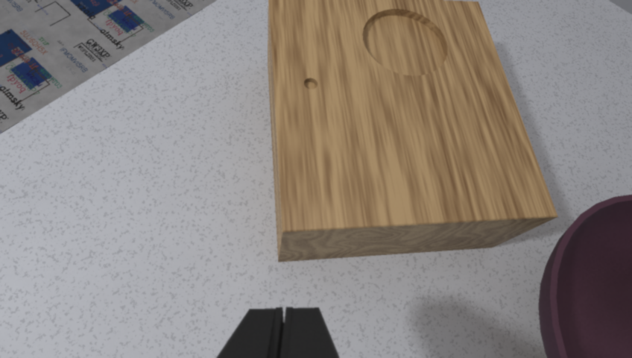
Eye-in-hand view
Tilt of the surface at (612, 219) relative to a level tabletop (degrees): 64°
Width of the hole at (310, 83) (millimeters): 7mm
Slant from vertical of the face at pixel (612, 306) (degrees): 90°
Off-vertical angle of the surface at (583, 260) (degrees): 49°
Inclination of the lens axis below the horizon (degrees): 64°
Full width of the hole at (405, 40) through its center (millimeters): 48mm
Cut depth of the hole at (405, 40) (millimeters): 5mm
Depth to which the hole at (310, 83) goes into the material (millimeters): 3mm
